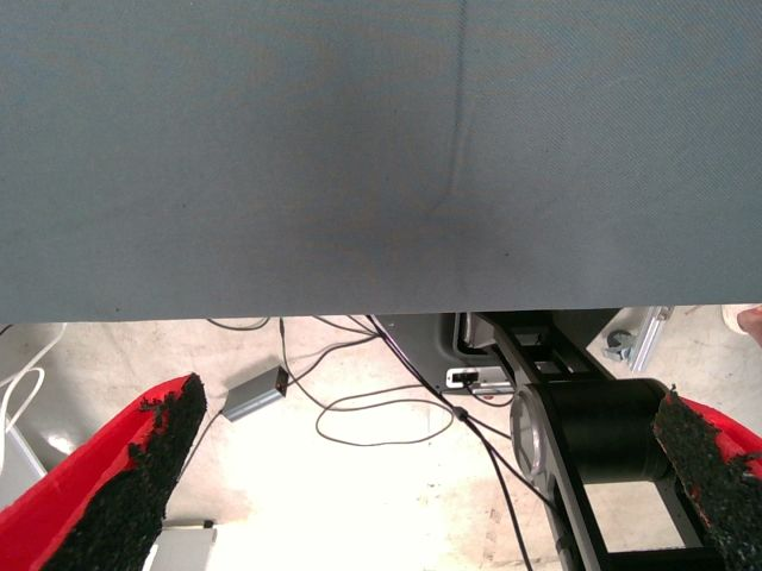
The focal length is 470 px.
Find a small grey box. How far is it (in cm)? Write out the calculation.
Location: (254, 394)
Edge pixels: (221, 411), (287, 378)
Span in the image = sqrt((287 - 221)^2 + (411 - 378)^2) = 74 px
Actual span: about 22.1 cm
Depth = focal length * actual span / span in the image = 470 * 22.1 / 74 = 140.4 cm
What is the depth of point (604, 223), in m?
0.23
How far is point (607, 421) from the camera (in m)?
0.52
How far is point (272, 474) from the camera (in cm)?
159.9
